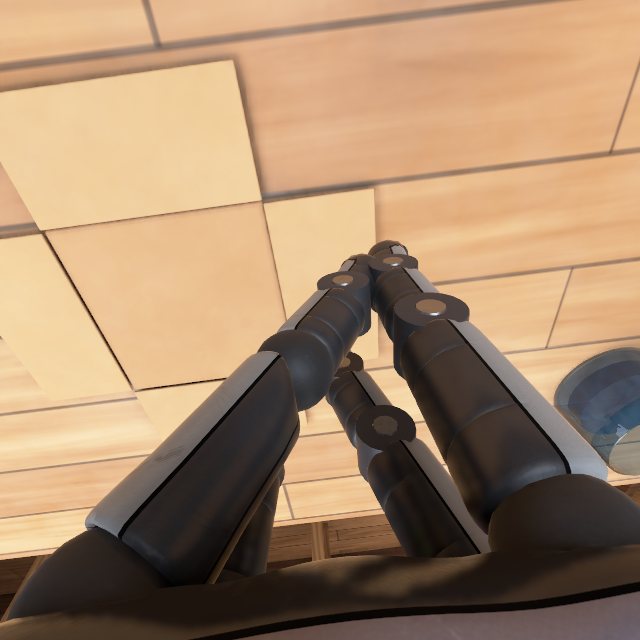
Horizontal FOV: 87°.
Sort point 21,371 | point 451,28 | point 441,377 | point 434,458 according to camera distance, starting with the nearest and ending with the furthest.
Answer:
point 441,377 < point 434,458 < point 451,28 < point 21,371

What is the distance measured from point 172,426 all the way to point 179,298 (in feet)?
0.58

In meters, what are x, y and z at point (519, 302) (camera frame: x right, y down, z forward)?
(0.205, -0.018, 0.345)

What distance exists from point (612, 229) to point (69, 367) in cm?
54.1

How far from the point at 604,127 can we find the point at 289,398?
13.51 inches

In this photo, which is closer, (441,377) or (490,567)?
(490,567)

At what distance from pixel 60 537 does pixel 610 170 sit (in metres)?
0.84

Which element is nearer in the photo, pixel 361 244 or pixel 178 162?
pixel 178 162

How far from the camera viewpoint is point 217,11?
0.695 ft

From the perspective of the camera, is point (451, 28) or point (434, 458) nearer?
point (434, 458)

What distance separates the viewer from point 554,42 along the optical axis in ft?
0.76

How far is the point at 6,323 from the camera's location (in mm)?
311

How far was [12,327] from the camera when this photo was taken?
0.31 m

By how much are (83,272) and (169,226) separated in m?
0.09

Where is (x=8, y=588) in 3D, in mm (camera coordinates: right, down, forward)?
(-2026, 1746, 2187)

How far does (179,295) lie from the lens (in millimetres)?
310

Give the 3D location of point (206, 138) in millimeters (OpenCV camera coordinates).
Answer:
(-82, -130, 241)

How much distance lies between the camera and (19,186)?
0.822 feet

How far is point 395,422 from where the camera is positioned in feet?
0.32

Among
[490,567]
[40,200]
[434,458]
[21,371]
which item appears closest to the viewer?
[490,567]

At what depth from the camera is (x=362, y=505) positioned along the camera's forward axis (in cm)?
53.5

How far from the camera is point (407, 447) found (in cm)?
9.1

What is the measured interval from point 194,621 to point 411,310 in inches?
2.66
